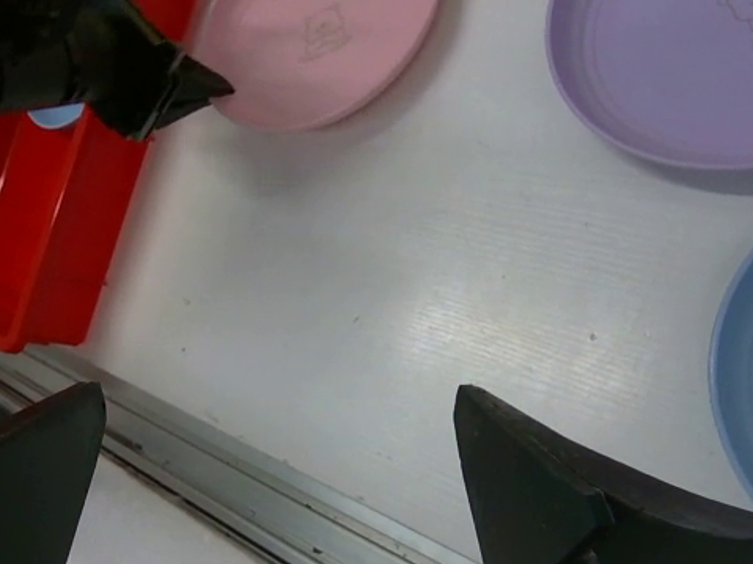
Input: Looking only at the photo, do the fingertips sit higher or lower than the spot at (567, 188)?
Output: lower
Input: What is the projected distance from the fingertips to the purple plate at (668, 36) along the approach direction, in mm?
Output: roughly 247 millimeters
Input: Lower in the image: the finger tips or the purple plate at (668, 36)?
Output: the finger tips
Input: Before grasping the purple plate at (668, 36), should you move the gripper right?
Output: yes
